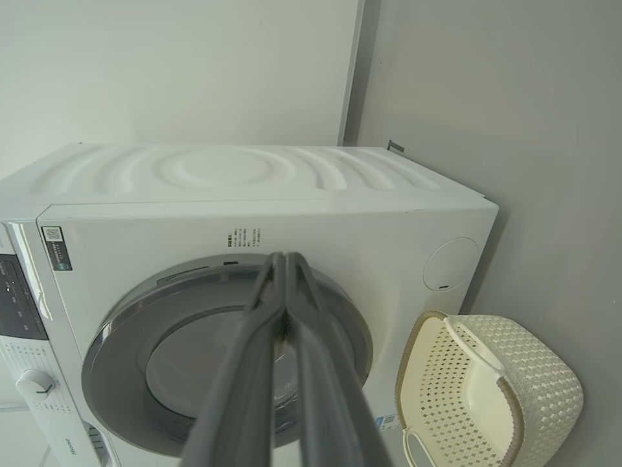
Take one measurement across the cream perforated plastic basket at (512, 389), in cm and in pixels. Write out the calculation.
True span ≈ 27.3 cm
Edges: (396, 389), (581, 389)
Span in pixels = 581 - 396 = 185 px
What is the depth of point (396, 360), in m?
0.593
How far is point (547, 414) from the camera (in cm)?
37.4
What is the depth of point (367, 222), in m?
0.455
